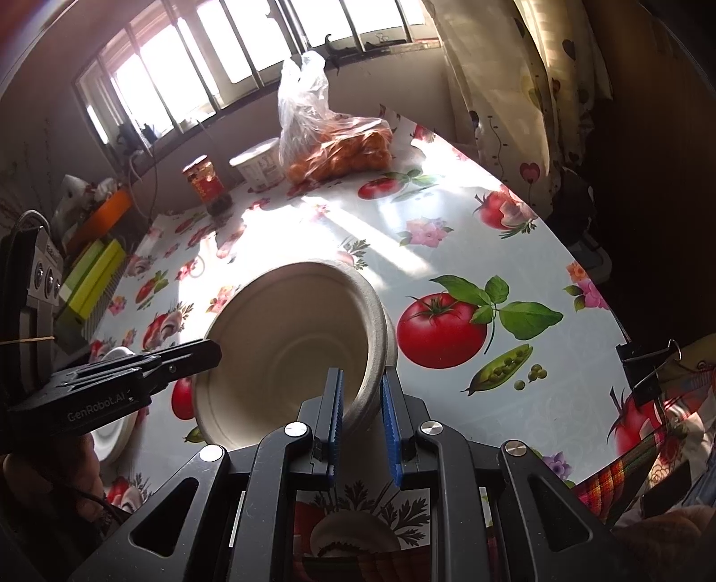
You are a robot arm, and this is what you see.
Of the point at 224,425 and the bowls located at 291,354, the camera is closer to the point at 224,425.
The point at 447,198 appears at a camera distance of 31.0 centimeters.
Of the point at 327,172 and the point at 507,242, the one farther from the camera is the point at 327,172.
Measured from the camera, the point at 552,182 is 40.9 centimeters away.
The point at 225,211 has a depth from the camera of 53.9 centimeters.
